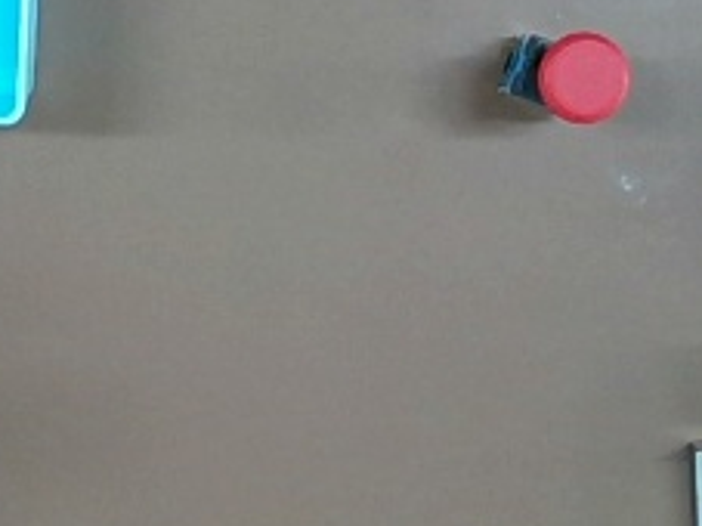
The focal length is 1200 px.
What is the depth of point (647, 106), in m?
0.581
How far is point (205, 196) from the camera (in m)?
0.583
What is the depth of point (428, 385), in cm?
58.9
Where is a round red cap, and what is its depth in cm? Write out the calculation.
Position in the image: (582, 72)
Edges: (536, 77), (629, 77)
Size in the image = 629 - 536 = 93 px
Real size ≈ 3.9 cm
Distance = focal length * real size / size in the image = 1200 * 3.9 / 93 = 50.3 cm
